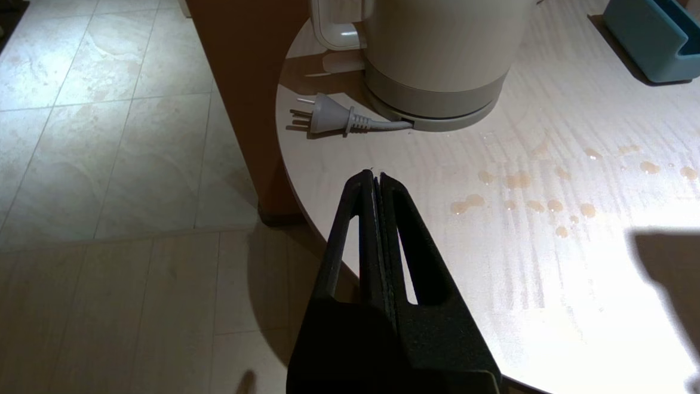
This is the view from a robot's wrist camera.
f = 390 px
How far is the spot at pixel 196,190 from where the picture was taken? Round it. 4 ft
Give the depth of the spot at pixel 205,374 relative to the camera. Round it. 3 ft
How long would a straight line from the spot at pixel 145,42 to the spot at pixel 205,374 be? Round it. 4 ft
